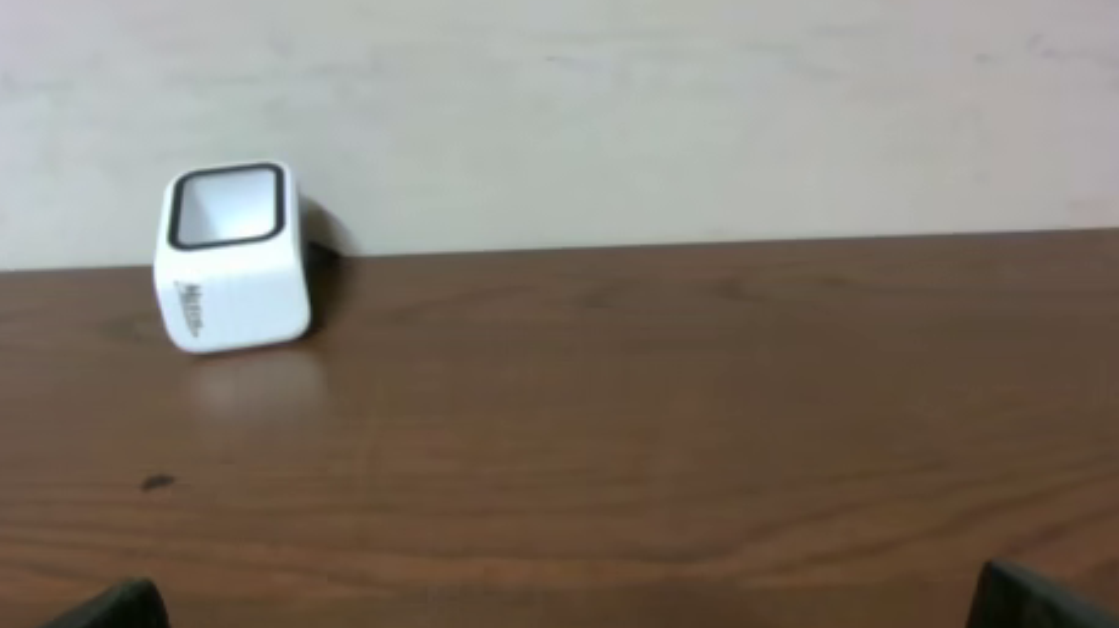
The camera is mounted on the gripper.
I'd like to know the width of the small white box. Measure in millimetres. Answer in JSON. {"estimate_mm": 85}
